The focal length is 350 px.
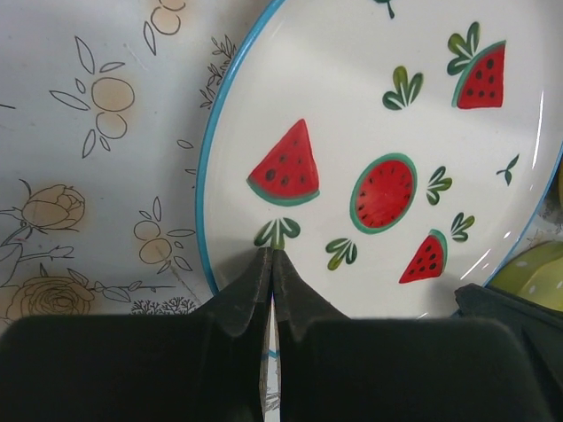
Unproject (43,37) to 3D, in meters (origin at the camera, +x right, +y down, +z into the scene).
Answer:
(-0.069, -0.050, 0.098)

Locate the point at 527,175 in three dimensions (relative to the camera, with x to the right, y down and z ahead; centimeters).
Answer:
(14.5, -2.1, 20.7)

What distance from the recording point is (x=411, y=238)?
19.2cm

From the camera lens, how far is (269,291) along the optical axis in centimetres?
10.5

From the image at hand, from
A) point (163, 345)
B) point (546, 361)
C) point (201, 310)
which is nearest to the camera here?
point (163, 345)

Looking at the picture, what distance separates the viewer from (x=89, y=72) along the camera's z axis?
0.106 metres

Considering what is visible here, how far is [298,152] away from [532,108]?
0.459ft

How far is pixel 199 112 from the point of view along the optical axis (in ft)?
0.411

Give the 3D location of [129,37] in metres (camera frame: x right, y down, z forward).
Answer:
(-0.047, -0.054, 0.107)

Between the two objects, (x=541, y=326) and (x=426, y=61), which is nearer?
(x=426, y=61)

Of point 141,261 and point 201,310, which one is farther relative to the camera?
point 141,261

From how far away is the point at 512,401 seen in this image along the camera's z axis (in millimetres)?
29

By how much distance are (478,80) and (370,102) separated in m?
0.062

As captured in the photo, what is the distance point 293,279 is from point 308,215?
0.055 meters

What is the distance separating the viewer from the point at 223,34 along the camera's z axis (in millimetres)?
119

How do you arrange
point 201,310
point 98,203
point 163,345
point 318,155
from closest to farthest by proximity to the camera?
point 163,345 → point 201,310 → point 98,203 → point 318,155

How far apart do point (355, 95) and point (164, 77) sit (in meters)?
0.075

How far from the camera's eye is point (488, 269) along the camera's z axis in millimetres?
225

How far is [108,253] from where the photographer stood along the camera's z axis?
13.1cm

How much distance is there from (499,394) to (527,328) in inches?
8.02

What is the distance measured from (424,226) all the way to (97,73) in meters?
0.169

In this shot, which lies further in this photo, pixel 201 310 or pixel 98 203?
pixel 98 203

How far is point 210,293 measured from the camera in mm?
159
